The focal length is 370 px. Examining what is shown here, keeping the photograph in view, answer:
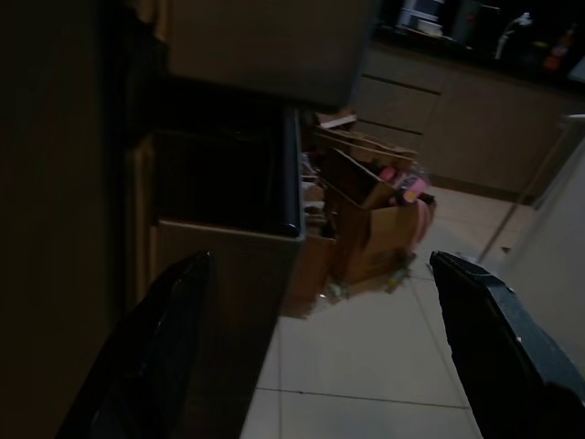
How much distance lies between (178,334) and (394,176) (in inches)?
44.13

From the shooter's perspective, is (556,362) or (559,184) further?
(559,184)

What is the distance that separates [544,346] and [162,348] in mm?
74

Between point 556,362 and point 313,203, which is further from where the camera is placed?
point 313,203

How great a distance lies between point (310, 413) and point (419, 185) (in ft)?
2.207

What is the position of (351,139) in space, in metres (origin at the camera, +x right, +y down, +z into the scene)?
(0.170, -0.240, 1.136)

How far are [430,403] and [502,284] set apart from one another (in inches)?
40.35

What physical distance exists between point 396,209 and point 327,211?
0.677 ft

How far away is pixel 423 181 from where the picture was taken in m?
1.085

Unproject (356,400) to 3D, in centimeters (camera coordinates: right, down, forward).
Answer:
(15.2, 45.3, 92.1)

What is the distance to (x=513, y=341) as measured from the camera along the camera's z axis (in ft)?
0.231

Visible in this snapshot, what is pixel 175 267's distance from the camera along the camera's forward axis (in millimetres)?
92

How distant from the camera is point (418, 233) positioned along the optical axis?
3.794ft

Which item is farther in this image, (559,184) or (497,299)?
(559,184)

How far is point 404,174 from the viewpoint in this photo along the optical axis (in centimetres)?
115.2

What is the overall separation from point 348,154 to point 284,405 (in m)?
0.701

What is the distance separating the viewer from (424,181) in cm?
109.6

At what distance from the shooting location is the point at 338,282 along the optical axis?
1152 millimetres

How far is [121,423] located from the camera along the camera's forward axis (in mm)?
66

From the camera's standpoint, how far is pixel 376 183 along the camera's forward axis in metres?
1.022

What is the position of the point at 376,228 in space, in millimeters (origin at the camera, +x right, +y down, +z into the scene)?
(228, 29, 1057)
